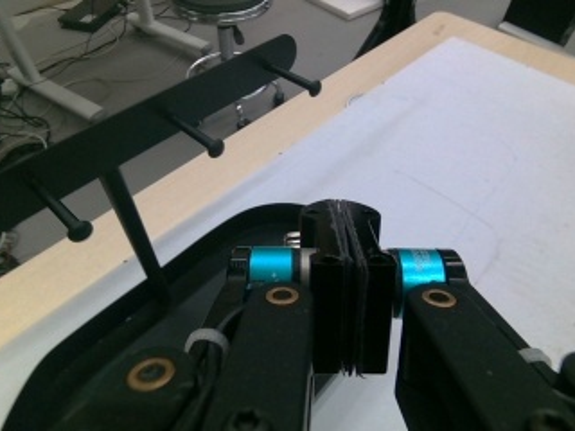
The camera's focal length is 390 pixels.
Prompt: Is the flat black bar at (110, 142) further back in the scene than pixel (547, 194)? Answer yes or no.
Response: no

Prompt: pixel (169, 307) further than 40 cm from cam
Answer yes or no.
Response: no

